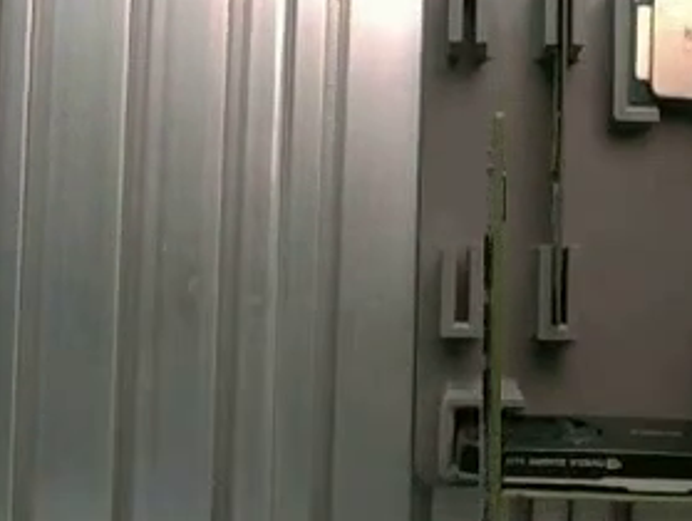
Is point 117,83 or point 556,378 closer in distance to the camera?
point 556,378

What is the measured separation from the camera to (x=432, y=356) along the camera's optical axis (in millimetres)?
381

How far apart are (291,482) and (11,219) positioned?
0.154 meters

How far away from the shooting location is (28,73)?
0.408 metres

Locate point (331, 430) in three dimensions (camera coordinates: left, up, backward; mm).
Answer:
(5, -67, -388)

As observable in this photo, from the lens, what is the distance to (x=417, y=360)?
0.383 metres

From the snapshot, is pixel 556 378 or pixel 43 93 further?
pixel 43 93

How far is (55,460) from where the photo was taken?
1.305 ft

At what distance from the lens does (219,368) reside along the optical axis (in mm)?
394

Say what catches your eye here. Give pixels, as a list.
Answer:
- ram (497, 395)

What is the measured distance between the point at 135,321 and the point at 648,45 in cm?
22.8

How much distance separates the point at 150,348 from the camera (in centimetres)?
39.7

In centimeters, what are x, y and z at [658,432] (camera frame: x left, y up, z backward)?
(-10.6, -5.9, -32.3)

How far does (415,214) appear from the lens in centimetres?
38.9

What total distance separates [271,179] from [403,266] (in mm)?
63

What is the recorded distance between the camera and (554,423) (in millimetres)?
337

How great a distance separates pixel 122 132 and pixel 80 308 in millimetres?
72

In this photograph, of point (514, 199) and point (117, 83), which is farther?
point (117, 83)
